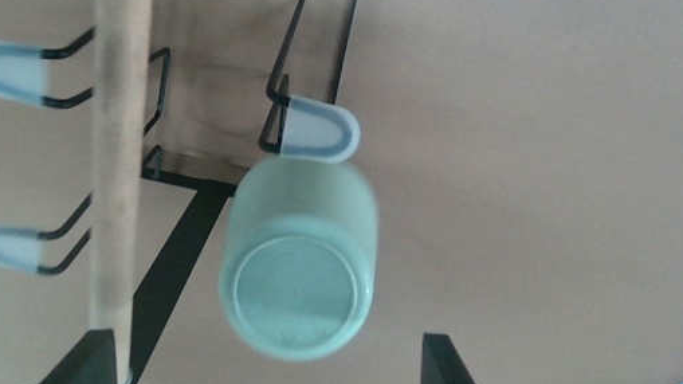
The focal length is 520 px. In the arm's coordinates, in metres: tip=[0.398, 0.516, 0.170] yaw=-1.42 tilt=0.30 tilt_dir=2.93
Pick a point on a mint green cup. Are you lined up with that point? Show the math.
Mint green cup: at (302, 227)
Going straight down, the gripper lands at: (288, 274)
Error right in the picture ≈ 0.005 m
Error up in the picture ≈ 0.018 m
Picture right, in the arm's axes = (cos(yaw), sin(yaw)) = (cos(-1.42), sin(-1.42)) = (0.150, -0.989)
Picture up, in the arm's axes = (-sin(yaw), cos(yaw)) = (0.989, 0.150)
Move = error right × picture right + error up × picture up = 0.005 × (0.150, -0.989) + 0.018 × (0.989, 0.150) = (0.019, -0.002) m
Target = tip + move = (0.398, 0.516) + (0.019, -0.002) = (0.417, 0.514) m
Length of the move = √(0.019² + (-0.002)²) = 0.019 m
Lined up (within 0.02 m)? 0.019 < 0.02, so yes
